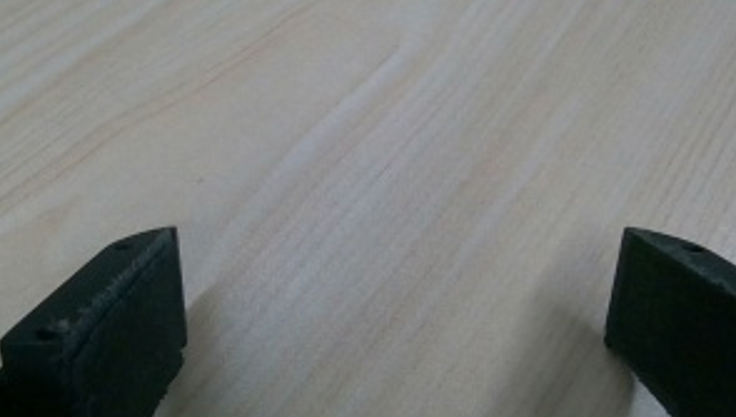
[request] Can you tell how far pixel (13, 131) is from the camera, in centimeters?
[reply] Roughly 12.3 centimeters.
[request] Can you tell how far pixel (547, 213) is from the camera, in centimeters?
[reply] Roughly 11.7 centimeters.
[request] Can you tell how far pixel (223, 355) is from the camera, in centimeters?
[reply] Roughly 10.0 centimeters.
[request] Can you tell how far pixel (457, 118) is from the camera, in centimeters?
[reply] Roughly 12.9 centimeters.
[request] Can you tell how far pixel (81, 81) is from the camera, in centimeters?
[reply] Roughly 13.2 centimeters.
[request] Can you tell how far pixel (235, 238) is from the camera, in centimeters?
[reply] Roughly 11.2 centimeters.
